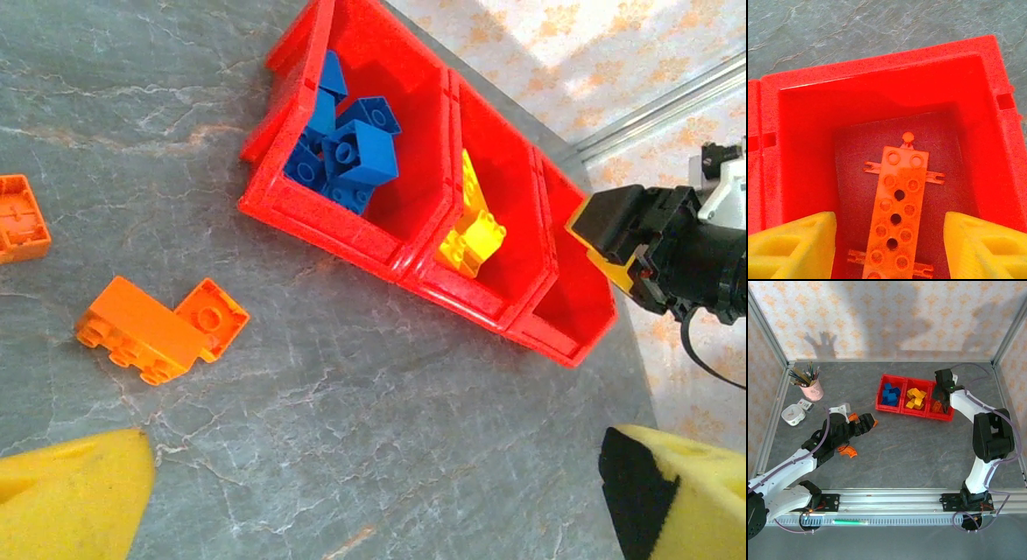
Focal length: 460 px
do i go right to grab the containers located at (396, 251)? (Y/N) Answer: Y
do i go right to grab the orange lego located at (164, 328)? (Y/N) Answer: N
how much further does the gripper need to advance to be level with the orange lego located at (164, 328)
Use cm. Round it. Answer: about 10 cm
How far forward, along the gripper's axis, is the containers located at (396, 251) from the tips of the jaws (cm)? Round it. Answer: about 21 cm
